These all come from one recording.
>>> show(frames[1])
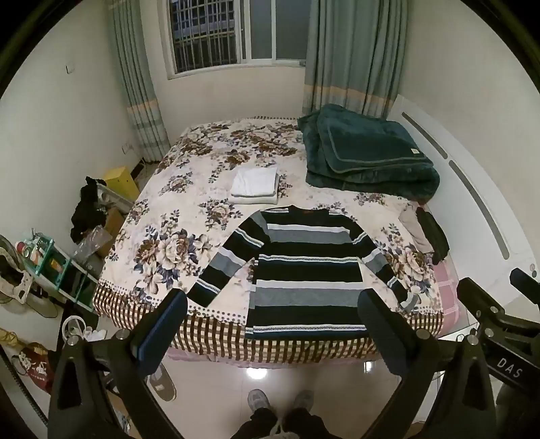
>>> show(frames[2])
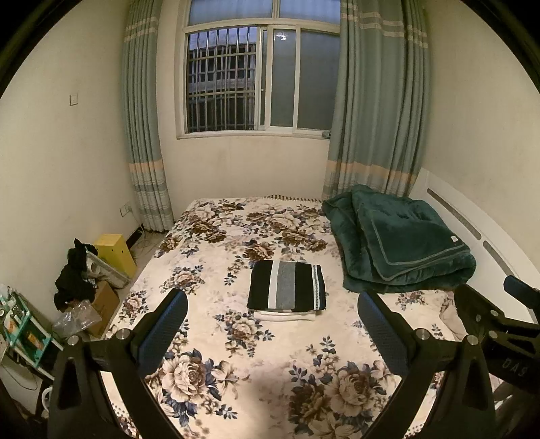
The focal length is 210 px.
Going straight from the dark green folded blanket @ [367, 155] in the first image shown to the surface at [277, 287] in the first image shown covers 836 mm.
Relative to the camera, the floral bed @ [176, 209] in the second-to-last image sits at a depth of 1045 mm.
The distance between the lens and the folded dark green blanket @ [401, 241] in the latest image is 865 mm.
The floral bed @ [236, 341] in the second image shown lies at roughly 688 mm from the camera.
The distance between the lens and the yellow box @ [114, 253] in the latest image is 1285 mm.
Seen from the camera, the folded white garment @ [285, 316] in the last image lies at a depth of 777 mm.
